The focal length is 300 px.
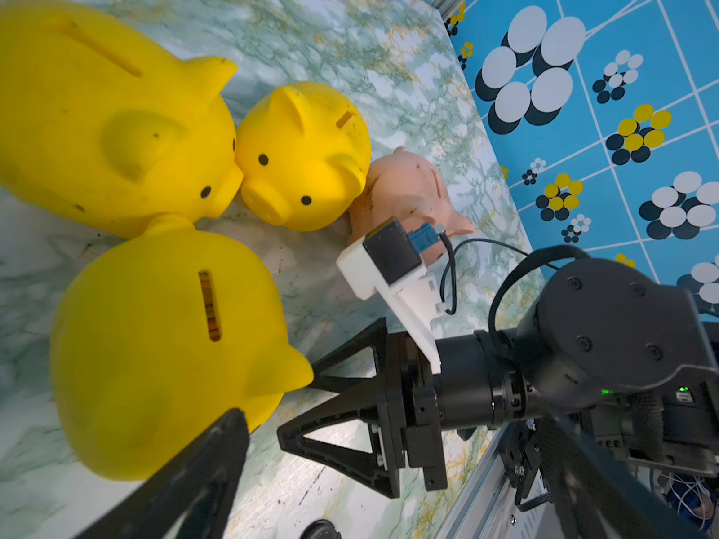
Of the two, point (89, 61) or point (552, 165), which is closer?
point (89, 61)

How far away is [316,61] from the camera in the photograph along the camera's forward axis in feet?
1.192

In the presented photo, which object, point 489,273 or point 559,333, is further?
point 489,273

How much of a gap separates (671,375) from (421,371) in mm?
116

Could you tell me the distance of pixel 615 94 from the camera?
496mm

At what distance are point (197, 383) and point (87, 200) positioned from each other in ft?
0.316

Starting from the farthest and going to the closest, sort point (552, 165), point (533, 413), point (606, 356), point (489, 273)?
1. point (552, 165)
2. point (489, 273)
3. point (533, 413)
4. point (606, 356)

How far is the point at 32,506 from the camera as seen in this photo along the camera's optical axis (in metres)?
0.169

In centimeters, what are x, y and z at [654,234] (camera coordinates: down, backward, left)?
(-6.1, -51.4, -55.4)

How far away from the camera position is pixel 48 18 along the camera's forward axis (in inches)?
5.26

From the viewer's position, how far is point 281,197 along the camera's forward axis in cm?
21.6

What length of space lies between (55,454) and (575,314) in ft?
0.881

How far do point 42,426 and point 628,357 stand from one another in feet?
0.935

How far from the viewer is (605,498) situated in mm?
63

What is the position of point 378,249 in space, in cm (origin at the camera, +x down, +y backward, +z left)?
(-1.1, -17.3, -1.2)

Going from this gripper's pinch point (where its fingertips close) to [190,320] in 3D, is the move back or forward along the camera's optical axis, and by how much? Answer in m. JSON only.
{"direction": "forward", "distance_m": 0.041}

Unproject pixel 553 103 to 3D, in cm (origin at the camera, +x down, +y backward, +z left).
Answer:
(-31.9, -57.0, -39.9)

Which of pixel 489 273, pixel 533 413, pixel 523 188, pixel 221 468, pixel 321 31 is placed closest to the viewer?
pixel 221 468

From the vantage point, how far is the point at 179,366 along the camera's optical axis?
13.2 cm

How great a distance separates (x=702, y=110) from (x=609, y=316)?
0.591 metres

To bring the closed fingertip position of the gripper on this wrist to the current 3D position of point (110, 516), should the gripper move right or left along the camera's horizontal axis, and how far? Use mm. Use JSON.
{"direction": "left", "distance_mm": 57}

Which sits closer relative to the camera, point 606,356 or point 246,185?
point 606,356

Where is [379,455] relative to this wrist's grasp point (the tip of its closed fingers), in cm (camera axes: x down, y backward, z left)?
(5.6, -8.6, -0.4)

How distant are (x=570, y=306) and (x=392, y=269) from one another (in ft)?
0.295

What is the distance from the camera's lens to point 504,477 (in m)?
0.385

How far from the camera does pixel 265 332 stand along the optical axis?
6.10 inches

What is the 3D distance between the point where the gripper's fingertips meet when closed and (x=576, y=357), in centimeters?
8.9
